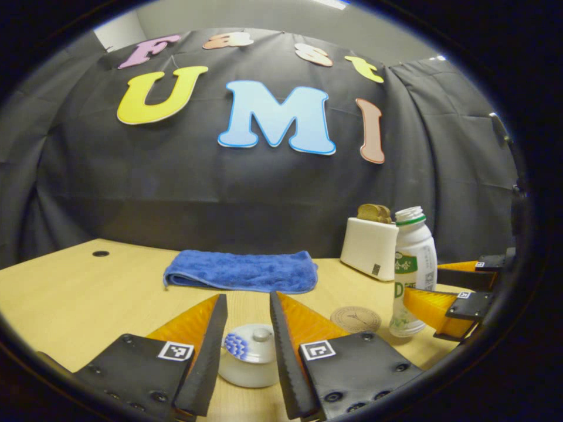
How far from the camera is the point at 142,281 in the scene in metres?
0.297

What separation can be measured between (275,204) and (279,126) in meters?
0.307

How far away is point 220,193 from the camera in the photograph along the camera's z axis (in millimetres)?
553

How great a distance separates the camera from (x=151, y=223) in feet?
1.668

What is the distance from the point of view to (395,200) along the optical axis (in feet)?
2.319

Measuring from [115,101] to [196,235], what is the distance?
72.8 cm

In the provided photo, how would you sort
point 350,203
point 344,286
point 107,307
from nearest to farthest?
point 107,307
point 344,286
point 350,203

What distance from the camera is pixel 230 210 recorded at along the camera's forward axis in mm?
564

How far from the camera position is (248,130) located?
56.5 centimetres

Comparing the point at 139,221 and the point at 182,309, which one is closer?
the point at 182,309

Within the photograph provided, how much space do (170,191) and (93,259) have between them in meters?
0.357

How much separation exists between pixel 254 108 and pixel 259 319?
0.698 m

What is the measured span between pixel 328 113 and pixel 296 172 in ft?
1.024

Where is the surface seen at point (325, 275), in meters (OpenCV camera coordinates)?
(0.134, 0.207, 0.495)

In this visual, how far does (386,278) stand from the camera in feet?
1.403

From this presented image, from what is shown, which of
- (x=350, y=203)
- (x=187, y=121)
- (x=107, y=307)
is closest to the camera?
(x=107, y=307)

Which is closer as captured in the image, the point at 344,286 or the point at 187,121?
the point at 344,286

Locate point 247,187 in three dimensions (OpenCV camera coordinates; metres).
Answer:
(-0.104, -0.085, 0.572)

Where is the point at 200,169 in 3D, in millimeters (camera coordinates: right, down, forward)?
(-253, -152, 535)

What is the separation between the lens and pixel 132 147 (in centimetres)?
45.4

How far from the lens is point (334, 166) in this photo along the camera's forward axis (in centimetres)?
63.1

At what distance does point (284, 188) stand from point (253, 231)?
187mm

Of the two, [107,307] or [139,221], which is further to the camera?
[139,221]
